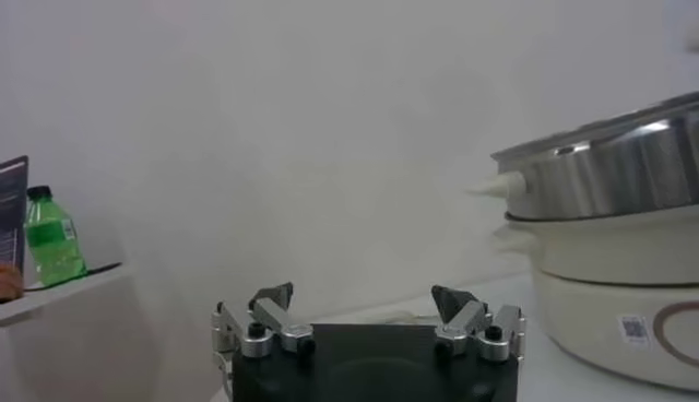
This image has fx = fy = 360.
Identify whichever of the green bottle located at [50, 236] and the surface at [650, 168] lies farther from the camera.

the green bottle located at [50, 236]

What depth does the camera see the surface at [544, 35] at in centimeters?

61.0 cm

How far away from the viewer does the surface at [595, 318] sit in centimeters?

31.5 cm

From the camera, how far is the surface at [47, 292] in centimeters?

51.9 cm

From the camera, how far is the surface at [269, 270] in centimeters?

72.6 cm

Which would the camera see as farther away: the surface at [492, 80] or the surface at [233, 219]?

the surface at [233, 219]

